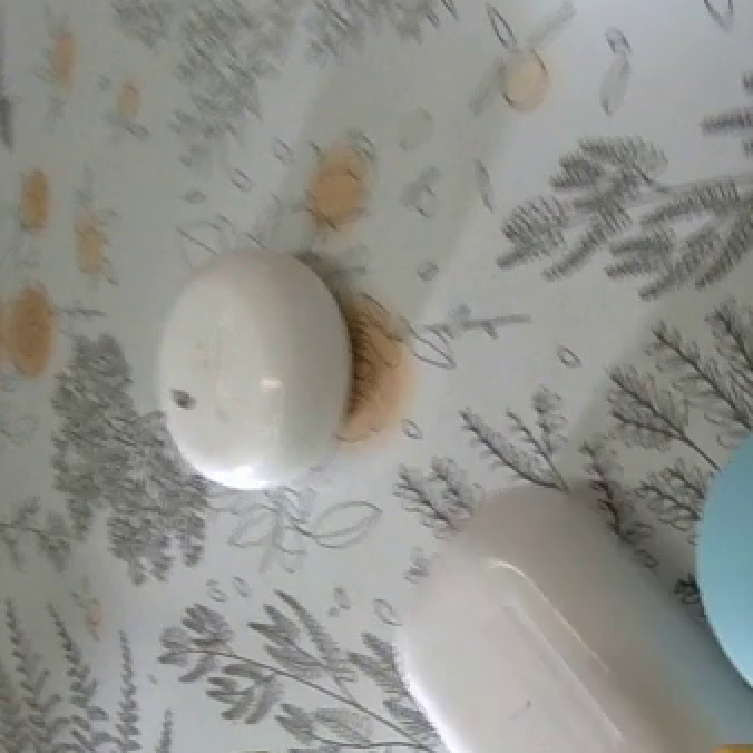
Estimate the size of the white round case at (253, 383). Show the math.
True span ≈ 4.6 cm
Edge pixels: (253, 252), (253, 489)
Span in pixels = 489 - 252 = 237 px
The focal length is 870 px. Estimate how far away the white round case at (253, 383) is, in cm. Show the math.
Depth = focal length · true span / span in pixels = 870 · 4.6 / 237 = 16.9 cm
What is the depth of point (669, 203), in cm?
13.2
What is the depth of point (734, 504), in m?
0.104
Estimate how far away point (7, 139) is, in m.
0.274
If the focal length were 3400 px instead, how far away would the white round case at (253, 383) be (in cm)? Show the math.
Depth = focal length · true span / span in pixels = 3400 · 4.6 / 237 = 66.0 cm
